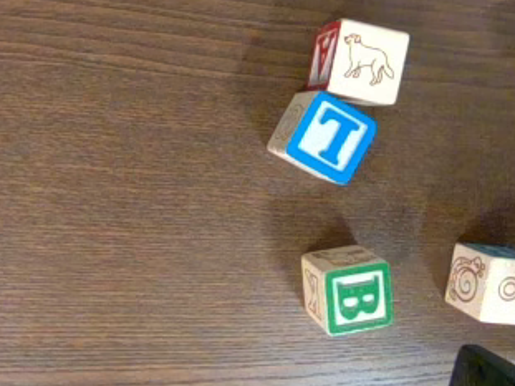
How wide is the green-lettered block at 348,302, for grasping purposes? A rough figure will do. 4cm
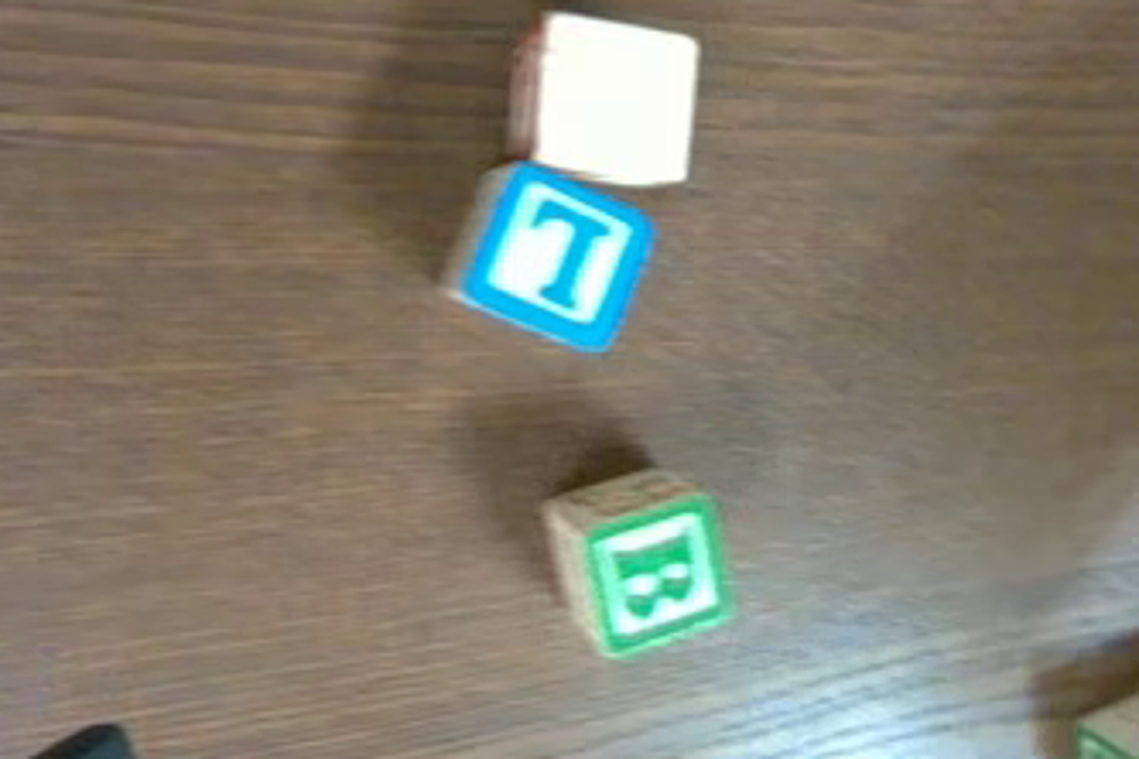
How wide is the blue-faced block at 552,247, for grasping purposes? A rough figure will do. 4cm
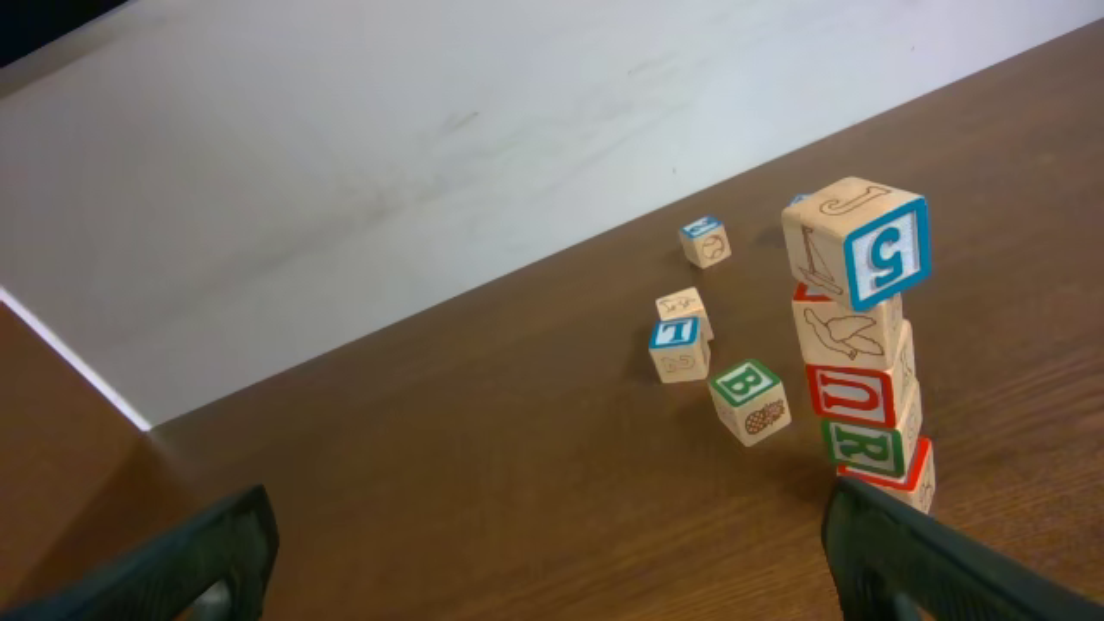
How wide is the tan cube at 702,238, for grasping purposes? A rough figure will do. 4cm
